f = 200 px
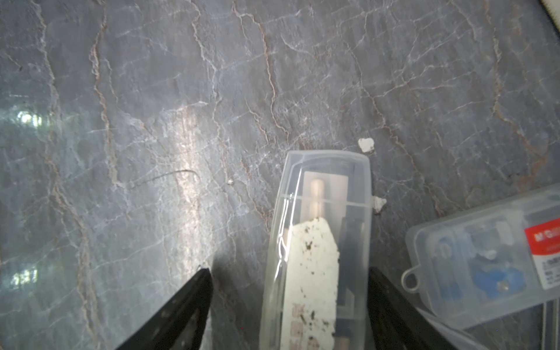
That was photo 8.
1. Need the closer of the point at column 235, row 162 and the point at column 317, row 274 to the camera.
The point at column 317, row 274 is nearer the lens.
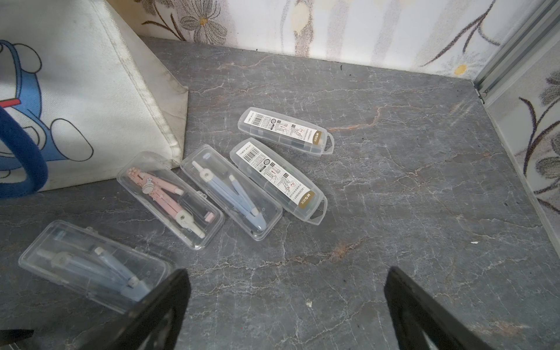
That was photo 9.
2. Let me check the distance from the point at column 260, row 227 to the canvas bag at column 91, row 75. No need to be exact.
That's roughly 216 mm.
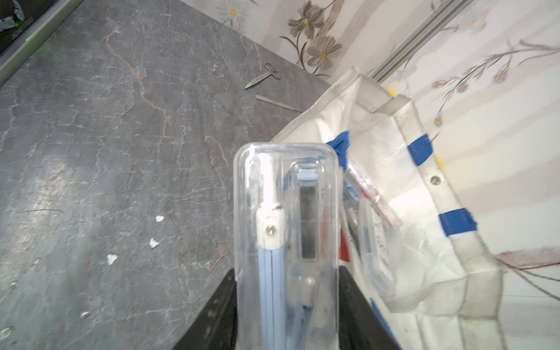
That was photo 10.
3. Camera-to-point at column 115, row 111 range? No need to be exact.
It's about 293 mm away.
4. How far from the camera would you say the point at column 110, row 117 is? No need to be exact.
288 mm, roughly.
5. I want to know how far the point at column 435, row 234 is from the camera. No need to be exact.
The point at column 435, row 234 sits about 285 mm away.
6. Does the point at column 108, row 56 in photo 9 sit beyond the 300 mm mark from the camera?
no
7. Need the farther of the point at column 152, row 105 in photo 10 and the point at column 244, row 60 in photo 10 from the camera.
The point at column 244, row 60 in photo 10 is the farther one.
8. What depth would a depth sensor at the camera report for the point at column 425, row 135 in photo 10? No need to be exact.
The depth is 291 mm.
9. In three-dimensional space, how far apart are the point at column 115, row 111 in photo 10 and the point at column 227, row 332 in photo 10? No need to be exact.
My estimate is 346 mm.
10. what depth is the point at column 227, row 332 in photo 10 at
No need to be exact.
75 mm or so.
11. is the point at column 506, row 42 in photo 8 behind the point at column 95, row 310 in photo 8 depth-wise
yes
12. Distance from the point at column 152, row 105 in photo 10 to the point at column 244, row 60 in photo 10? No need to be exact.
It's about 252 mm.
